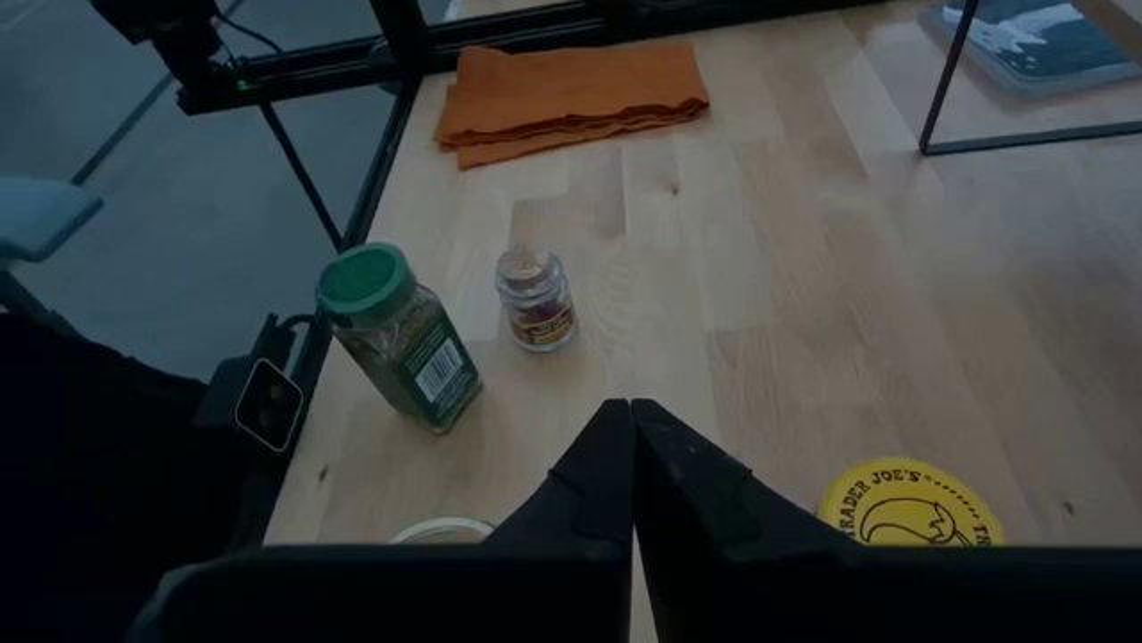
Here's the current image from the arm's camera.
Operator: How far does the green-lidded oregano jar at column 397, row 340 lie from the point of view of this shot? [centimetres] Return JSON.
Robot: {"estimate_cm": 27.6}
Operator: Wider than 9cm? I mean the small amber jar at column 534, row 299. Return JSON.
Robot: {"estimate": false}
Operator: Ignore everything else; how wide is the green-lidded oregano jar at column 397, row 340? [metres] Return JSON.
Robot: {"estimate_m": 0.051}
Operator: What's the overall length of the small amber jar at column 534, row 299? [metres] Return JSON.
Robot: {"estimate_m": 0.068}
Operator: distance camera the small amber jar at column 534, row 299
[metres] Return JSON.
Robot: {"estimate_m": 0.326}
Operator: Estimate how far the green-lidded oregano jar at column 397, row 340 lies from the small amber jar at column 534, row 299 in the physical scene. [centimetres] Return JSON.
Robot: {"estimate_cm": 8.2}
